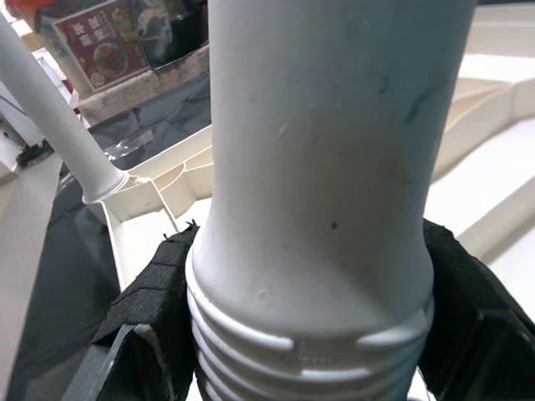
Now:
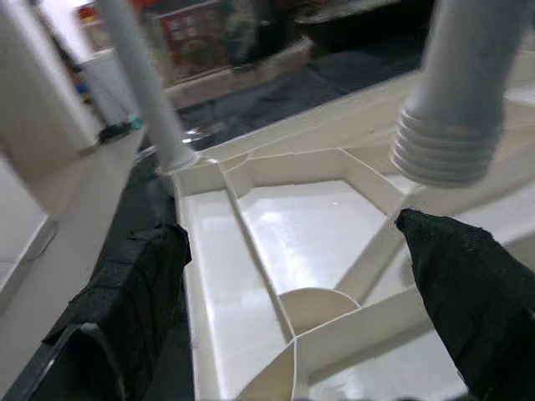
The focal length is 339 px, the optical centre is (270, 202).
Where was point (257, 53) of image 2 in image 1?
[178, 50]
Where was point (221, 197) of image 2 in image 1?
[160, 218]
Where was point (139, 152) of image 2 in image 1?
[61, 178]
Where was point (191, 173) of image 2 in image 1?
[122, 197]
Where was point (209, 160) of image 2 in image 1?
[140, 179]
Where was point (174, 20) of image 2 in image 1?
[77, 23]
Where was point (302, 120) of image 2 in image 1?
hidden
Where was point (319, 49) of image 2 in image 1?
hidden
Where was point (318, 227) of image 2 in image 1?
hidden
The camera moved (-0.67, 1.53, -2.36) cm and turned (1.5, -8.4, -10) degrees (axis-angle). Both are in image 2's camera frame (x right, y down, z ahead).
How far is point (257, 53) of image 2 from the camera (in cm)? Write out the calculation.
Same point in image 1: (178, 50)
Lens distortion: small
With the camera's turn undone = (178, 50) rotated by (-1.5, 8.4, 10) degrees = (256, 55)
Parallax in y = 55 − 53 = 2 px, too small to triangulate
Estimated depth ≈ 101.1 cm
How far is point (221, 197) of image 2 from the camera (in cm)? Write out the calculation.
Same point in image 1: (160, 218)
Lens distortion: small
With the camera's turn undone = (160, 218) rotated by (-1.5, 8.4, 10) degrees = (211, 212)
Parallax in y = 212 − 197 = 15 px
Pixels from centre = 212 − 202 = 10 px
Depth = (focal length × move down − pixels from centre × move ahead) / parallax = (339 × 1.53 − 10 × (-2.36)) / 15 = (518.67 − (-23.6)) / 15 = 542.27 / 15 = 36.2 cm
